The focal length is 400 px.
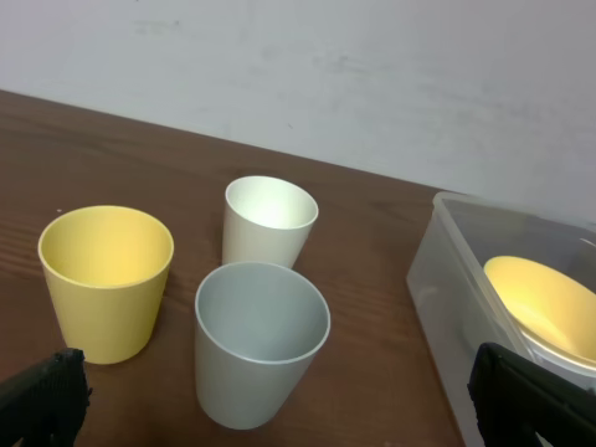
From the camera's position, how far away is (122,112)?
1.869 feet

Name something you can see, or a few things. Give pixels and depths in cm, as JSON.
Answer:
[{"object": "container", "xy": [445, 292], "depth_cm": 32.9}]

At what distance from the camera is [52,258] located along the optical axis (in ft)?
0.752

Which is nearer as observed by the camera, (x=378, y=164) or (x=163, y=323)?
(x=163, y=323)

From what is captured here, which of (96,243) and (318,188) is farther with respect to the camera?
(318,188)

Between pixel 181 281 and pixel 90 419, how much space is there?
5.19 inches

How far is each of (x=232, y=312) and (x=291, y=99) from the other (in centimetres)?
38.2

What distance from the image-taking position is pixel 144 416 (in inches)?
9.35

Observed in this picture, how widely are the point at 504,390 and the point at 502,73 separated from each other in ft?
1.896

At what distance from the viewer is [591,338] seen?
34.7cm

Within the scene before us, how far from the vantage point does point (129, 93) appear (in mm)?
555

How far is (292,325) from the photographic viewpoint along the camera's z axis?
259 millimetres

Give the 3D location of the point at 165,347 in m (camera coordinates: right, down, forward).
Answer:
(-0.095, 0.088, 0.282)

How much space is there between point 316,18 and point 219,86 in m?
0.155

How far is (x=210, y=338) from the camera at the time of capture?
0.643 feet

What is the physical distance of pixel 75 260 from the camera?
0.844 ft

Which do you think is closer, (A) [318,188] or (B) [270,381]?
(B) [270,381]

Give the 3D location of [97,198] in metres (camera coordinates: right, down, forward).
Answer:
(-0.208, -0.026, 0.403)
